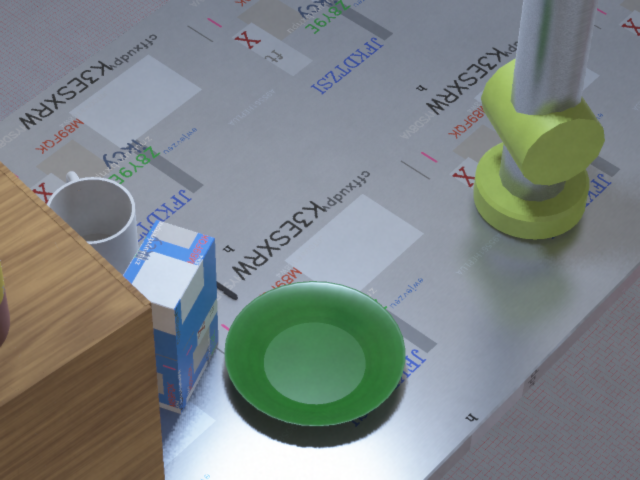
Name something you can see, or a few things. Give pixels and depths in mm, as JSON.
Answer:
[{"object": "plate", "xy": [315, 353], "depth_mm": 1788}]

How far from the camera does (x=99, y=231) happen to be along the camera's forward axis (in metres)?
1.88

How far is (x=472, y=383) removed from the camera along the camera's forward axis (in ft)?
5.82

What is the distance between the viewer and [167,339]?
65.27 inches

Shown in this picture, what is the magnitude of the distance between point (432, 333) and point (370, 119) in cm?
30.2

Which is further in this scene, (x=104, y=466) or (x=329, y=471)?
(x=329, y=471)

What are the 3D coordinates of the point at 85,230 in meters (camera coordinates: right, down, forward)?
(-0.242, -0.010, 1.876)

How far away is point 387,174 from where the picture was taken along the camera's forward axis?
6.403 feet

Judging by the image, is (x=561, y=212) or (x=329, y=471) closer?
(x=329, y=471)

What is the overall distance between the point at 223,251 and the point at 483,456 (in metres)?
0.79

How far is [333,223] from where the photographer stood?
1905 millimetres

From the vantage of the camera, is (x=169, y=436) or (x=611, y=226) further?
(x=611, y=226)

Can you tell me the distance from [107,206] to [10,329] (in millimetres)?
494

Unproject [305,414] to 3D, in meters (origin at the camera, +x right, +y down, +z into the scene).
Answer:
(-0.014, 0.166, 1.729)

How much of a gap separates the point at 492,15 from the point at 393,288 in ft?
1.41

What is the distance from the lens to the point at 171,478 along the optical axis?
1695mm

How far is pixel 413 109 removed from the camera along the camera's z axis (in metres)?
2.02

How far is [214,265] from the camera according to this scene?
170.1 cm
